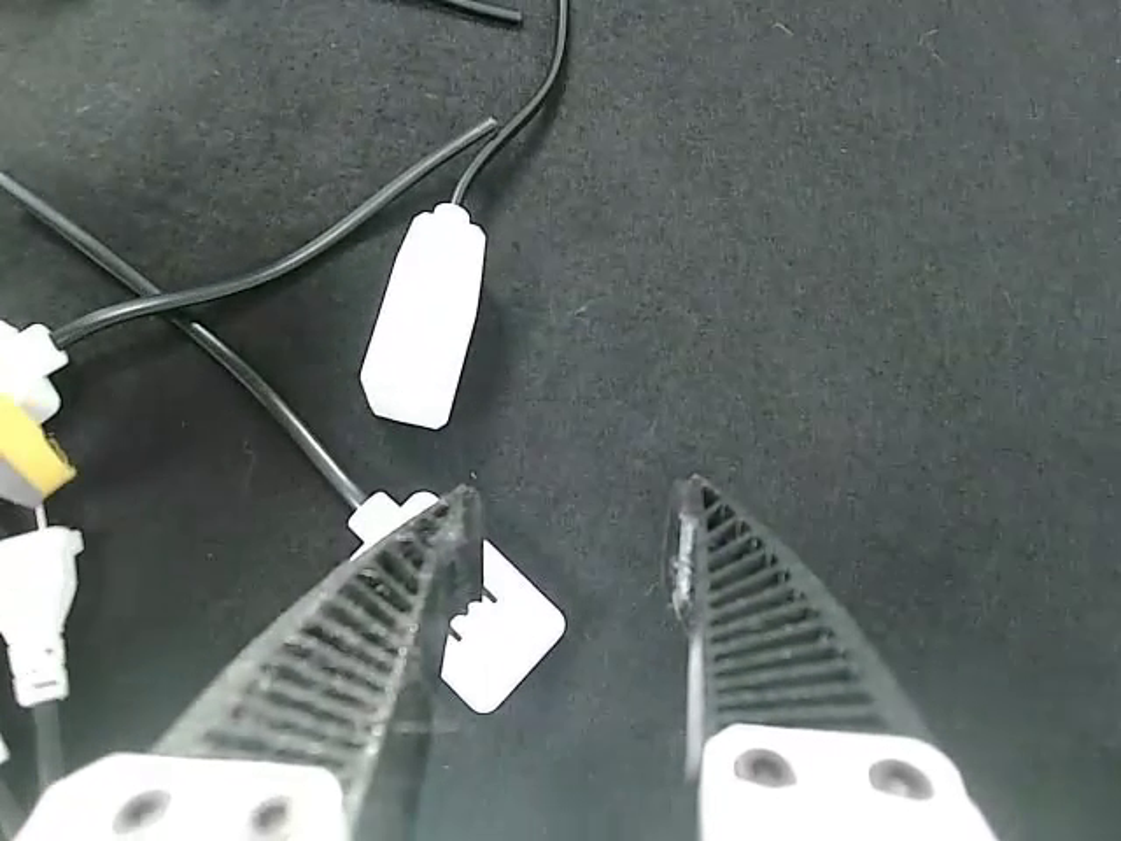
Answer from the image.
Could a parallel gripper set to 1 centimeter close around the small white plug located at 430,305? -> nope
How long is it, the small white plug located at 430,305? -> ~5.8 centimeters
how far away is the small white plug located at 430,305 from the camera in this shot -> ~19.3 centimeters
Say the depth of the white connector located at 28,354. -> ~19.5 centimeters
